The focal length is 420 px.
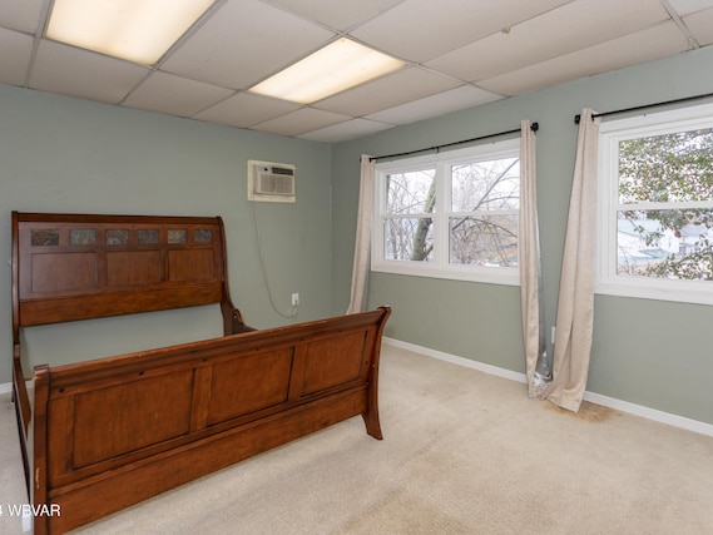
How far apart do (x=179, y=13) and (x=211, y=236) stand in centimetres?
230

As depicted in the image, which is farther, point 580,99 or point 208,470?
point 580,99

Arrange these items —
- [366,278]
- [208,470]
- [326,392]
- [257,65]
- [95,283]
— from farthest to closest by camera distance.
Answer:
[366,278]
[95,283]
[257,65]
[326,392]
[208,470]

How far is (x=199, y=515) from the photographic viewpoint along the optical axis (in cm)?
192

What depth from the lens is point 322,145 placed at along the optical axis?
5307 millimetres

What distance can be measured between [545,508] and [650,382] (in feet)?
5.00

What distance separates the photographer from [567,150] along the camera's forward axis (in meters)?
3.23

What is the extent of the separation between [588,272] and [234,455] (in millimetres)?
2638

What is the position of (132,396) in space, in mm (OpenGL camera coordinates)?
(-894, -515, -1663)

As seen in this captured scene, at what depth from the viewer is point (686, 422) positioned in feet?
9.03

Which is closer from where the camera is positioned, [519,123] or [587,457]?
[587,457]

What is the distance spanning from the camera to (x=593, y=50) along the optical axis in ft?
8.61

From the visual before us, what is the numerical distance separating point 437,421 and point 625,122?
97.3 inches

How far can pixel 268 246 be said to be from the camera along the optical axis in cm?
481

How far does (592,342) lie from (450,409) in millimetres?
1180

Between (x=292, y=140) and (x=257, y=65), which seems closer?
(x=257, y=65)

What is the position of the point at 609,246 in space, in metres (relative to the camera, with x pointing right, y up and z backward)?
(1.89, 0.16, -3.09)

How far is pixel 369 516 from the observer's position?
75.0 inches

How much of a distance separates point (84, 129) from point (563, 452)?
14.4ft

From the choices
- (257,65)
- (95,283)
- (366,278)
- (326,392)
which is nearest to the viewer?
(326,392)

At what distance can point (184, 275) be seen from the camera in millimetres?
3969

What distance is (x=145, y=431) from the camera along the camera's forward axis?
1.73 metres

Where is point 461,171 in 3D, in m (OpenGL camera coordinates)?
(1.04, 0.95, -4.11)
